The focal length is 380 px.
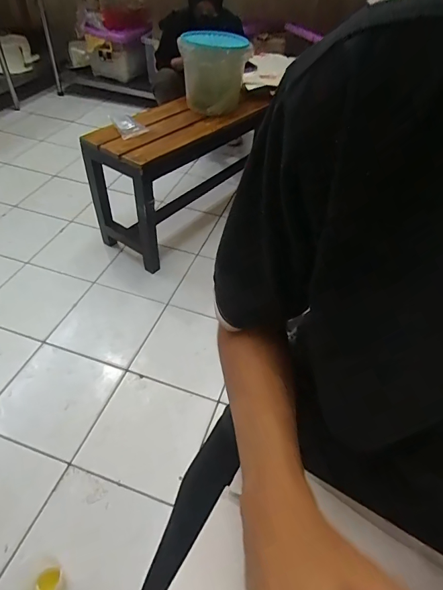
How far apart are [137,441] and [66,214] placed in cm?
124.6

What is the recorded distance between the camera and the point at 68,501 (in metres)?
0.94

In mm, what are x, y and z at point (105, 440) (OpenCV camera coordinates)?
(-325, 409, 1065)

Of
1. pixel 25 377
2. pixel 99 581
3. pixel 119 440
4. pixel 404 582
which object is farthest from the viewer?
pixel 25 377

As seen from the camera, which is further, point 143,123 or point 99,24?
point 99,24

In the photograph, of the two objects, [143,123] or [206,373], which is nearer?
[206,373]

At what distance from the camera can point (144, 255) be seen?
1.48m

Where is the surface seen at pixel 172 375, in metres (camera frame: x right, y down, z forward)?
(-0.156, 0.257, 1.218)

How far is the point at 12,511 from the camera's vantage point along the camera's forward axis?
92.6 centimetres

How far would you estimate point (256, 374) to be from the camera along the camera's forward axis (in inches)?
12.61

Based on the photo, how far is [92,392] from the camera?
1164 mm

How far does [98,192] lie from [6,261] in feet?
1.92

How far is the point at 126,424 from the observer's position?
1.10 m

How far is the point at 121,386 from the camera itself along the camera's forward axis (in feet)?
3.88

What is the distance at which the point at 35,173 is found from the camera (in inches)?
85.99

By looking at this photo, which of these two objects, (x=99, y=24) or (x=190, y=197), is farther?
(x=99, y=24)

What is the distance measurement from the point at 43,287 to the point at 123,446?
2.460 feet

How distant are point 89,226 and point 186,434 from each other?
1.09 meters

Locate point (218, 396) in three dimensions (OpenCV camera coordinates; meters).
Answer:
(-0.009, 0.311, 1.163)

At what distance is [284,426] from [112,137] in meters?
1.28

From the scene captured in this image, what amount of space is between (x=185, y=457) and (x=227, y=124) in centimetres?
114.8

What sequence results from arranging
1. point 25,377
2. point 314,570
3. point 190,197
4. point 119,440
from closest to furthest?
point 314,570 < point 119,440 < point 25,377 < point 190,197

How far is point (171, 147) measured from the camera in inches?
49.29
